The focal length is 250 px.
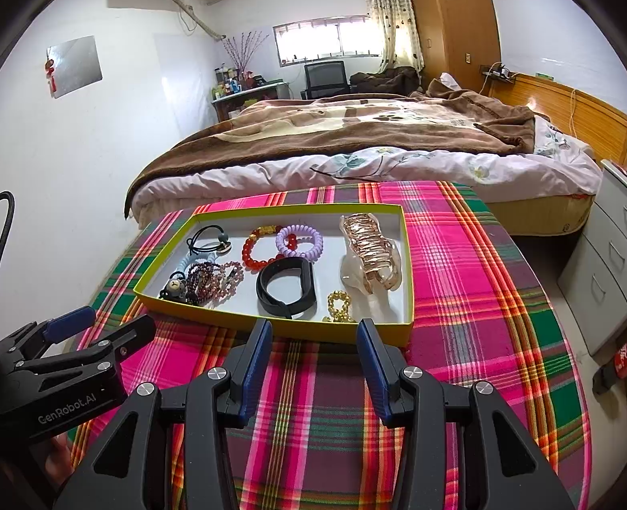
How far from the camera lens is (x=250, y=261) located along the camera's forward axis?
0.260m

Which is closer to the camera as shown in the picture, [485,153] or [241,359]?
[241,359]

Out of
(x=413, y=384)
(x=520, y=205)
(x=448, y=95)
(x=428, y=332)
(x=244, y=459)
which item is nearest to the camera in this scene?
(x=413, y=384)

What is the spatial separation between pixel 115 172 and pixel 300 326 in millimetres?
1616

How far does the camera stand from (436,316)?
184mm

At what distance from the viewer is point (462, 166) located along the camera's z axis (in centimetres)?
54.0

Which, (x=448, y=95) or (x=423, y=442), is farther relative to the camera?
(x=448, y=95)

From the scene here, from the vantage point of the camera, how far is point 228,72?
2.098 metres

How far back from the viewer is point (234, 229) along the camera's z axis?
0.318 metres

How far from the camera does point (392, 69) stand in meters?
1.902

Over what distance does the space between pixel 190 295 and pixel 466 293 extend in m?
0.270

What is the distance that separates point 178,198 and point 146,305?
56.2 cm

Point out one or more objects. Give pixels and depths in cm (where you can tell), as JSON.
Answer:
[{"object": "red bead bracelet", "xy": [254, 251]}, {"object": "brown blanket", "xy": [355, 123], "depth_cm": 89.3}, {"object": "small gold chain", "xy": [338, 306]}, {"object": "purple coil tie", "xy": [300, 241]}, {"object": "shallow yellow-green tray", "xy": [274, 324]}, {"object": "black band", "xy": [286, 291]}]

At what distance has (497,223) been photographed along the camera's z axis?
25.8 cm

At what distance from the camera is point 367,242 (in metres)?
0.192

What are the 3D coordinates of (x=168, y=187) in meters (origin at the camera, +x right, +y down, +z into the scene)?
(-0.456, -0.215, 0.663)

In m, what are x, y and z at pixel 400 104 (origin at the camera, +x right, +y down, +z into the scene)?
(0.563, -0.982, 1.325)

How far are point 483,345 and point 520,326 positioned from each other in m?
0.047
